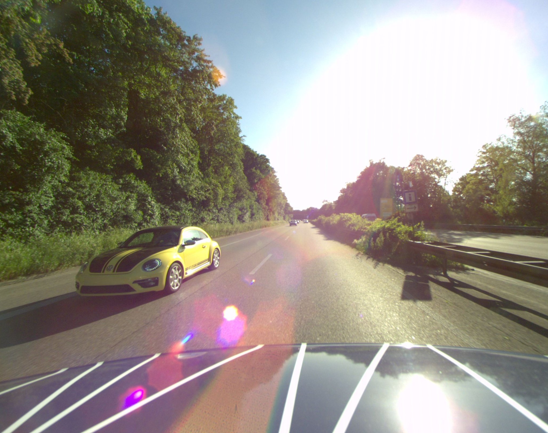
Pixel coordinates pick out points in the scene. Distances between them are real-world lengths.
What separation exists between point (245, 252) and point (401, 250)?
7.80 meters

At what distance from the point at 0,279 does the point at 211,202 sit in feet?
71.9

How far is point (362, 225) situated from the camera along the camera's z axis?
1490cm

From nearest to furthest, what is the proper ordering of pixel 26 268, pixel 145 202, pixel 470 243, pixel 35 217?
pixel 26 268 < pixel 35 217 < pixel 470 243 < pixel 145 202

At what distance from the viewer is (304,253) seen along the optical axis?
1189 cm

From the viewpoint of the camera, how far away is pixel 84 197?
1393cm

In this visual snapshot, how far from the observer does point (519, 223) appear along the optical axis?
783 inches

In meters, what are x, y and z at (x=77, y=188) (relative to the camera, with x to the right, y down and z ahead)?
(-10.45, -1.48, 14.75)

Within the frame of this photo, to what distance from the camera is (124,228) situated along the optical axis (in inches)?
645

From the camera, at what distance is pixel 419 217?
39.7 m

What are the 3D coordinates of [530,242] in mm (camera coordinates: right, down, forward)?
(16601, 1702, 13703)

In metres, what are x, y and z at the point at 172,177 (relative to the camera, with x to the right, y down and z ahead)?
(-8.48, -3.34, 22.46)

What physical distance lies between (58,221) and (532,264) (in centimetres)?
2049

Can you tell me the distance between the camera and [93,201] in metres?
14.7

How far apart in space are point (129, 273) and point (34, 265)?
574cm

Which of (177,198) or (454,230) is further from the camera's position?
(454,230)

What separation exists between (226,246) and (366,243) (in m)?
9.15

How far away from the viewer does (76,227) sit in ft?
44.4

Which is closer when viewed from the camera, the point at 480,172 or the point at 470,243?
the point at 470,243

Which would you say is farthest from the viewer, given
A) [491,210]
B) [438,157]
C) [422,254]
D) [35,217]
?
[438,157]

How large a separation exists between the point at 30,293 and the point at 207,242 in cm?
431

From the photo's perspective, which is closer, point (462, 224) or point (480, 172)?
point (462, 224)

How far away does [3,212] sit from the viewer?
11330 millimetres
